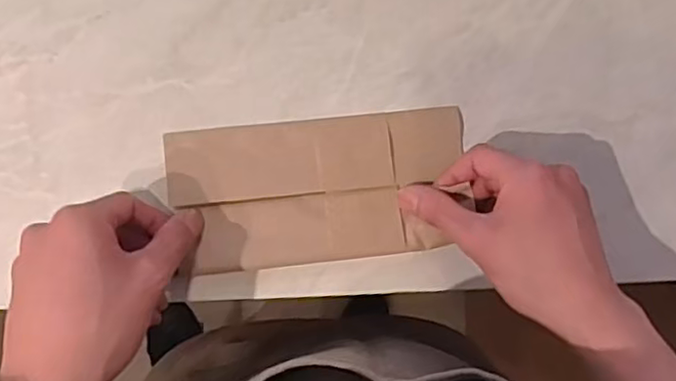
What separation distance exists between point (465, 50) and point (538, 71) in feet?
0.185

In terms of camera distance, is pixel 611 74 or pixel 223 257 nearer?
pixel 223 257

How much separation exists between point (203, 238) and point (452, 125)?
187 millimetres

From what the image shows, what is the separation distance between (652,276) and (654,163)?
0.273 feet

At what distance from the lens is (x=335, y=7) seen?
45.9cm

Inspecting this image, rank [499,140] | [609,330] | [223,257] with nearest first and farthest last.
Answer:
[609,330]
[223,257]
[499,140]

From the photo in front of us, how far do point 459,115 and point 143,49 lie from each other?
0.221m

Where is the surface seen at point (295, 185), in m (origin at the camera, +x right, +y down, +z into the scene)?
(-0.028, -0.004, 0.439)

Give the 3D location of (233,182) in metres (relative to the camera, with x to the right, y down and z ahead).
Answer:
(-0.068, -0.005, 0.433)

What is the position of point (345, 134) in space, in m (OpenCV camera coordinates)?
(0.005, -0.038, 0.446)

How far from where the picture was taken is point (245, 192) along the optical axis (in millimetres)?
433

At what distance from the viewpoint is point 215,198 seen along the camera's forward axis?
43.0 cm

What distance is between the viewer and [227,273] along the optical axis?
1.400ft

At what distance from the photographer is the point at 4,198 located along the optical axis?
1.374 ft

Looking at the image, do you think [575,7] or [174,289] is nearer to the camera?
[174,289]

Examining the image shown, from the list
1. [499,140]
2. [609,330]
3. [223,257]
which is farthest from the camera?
[499,140]

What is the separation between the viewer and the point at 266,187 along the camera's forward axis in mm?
435

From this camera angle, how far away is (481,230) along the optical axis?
40.5 cm

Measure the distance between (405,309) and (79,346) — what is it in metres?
1.054

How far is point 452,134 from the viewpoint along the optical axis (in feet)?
1.510

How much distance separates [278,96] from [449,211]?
0.138 m

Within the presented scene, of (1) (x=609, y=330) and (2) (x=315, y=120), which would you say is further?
(2) (x=315, y=120)

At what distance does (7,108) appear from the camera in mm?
420
